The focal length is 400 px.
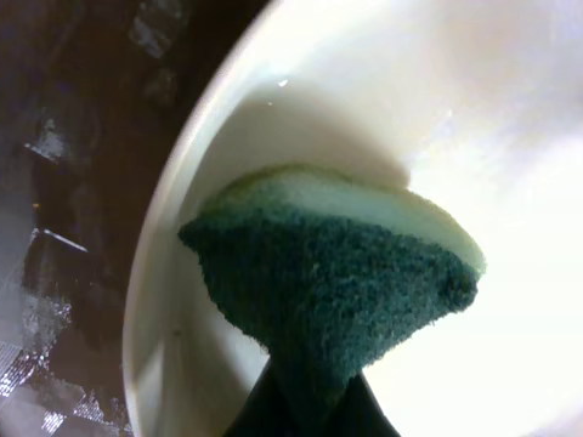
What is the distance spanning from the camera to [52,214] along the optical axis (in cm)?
7.4

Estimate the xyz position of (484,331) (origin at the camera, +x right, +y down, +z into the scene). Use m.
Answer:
(0.056, 0.033, 0.111)

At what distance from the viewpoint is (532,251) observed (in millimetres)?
104

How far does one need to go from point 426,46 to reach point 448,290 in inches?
1.87

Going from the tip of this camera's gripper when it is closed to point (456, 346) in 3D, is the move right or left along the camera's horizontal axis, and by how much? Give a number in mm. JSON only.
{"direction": "right", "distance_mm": 42}

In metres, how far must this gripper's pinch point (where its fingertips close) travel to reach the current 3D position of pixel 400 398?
0.04

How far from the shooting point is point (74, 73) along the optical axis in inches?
2.62

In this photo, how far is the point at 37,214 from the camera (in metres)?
0.07

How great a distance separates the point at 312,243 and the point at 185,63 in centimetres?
3.8

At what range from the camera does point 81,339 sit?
0.280 feet

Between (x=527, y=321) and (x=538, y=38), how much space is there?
8.0cm

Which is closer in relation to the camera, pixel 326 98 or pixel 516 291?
pixel 326 98

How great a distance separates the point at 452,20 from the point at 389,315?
58 mm

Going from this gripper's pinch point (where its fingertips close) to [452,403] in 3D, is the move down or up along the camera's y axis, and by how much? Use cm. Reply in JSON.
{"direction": "down", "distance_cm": 2.4}

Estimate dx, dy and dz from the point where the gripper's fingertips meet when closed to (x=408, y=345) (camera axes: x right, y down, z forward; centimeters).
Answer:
(2.7, 0.0, 0.9)

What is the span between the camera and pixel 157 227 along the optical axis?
0.235 ft

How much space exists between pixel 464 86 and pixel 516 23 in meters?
0.02

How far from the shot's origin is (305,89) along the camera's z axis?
73 mm

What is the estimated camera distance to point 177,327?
8.2 cm

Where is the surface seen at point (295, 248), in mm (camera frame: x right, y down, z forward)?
(1, 5, 67)

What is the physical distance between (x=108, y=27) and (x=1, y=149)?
27mm

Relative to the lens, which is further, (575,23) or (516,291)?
(516,291)

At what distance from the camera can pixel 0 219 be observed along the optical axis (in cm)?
7.2

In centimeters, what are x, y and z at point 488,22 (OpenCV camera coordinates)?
(4.0, -3.9, 7.6)
